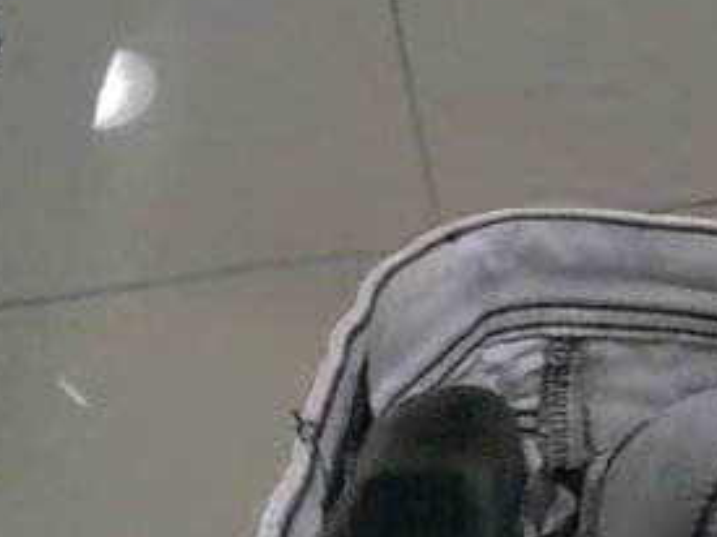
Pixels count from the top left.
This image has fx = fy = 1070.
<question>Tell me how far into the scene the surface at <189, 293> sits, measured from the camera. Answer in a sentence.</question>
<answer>The surface at <189, 293> sits 76.2 cm from the camera.</answer>
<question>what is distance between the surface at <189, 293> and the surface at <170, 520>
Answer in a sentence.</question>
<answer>The 3D distance between the surface at <189, 293> and the surface at <170, 520> comes to 15.7 cm.</answer>
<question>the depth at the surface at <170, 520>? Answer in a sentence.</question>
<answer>Relative to the camera, the surface at <170, 520> sits at a depth of 70.3 cm.</answer>
